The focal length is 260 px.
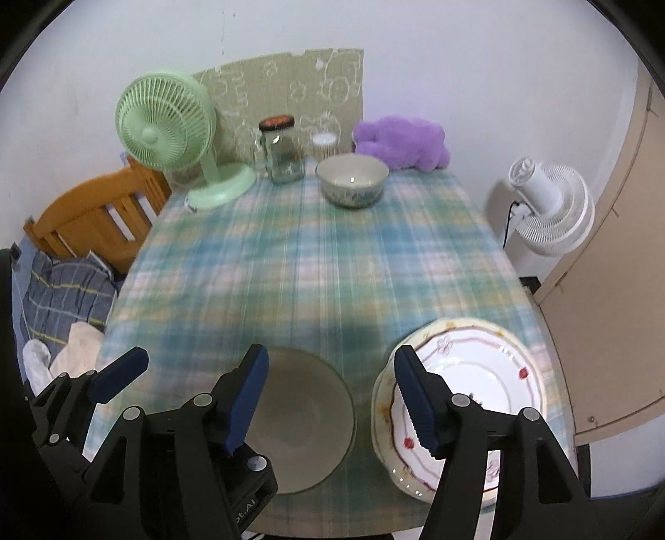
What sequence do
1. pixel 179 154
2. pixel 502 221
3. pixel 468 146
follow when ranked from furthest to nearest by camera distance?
1. pixel 502 221
2. pixel 468 146
3. pixel 179 154

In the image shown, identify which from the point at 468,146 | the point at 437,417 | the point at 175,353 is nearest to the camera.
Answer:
the point at 437,417

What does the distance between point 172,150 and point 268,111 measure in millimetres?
258

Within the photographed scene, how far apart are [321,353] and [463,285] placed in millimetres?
223

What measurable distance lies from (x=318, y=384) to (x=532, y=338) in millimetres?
309

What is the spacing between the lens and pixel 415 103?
18.48 inches

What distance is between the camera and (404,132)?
1.531 feet

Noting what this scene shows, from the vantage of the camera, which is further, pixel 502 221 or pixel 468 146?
pixel 502 221

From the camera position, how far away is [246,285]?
35.6 cm

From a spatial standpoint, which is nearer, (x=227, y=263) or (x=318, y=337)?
(x=318, y=337)

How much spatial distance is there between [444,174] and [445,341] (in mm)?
446

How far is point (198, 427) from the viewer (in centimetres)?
6.2

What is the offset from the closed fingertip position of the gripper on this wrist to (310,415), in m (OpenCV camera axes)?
(-0.017, 0.067, 0.053)

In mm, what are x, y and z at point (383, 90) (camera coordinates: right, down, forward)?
(121, -438, 448)

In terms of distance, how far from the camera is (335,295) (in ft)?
1.115

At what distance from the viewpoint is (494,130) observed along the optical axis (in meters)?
0.496

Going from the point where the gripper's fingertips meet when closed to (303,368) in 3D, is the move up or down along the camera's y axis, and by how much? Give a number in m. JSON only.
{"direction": "down", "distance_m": 0.032}

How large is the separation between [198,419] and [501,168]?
2.840 ft

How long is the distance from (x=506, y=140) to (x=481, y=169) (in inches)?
5.11

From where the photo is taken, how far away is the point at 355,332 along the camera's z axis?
30.7 centimetres

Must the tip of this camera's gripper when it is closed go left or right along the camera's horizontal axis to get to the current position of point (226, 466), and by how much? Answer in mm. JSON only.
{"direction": "left", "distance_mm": 34}

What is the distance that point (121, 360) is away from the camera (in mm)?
119

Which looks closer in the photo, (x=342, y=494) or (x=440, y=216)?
(x=342, y=494)

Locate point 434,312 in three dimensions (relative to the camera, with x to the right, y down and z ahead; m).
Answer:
(0.136, 0.037, 0.315)

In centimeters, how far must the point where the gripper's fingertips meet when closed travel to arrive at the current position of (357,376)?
16.2

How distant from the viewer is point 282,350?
0.211 meters

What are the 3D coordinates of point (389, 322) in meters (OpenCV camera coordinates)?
(0.074, 0.048, 0.311)
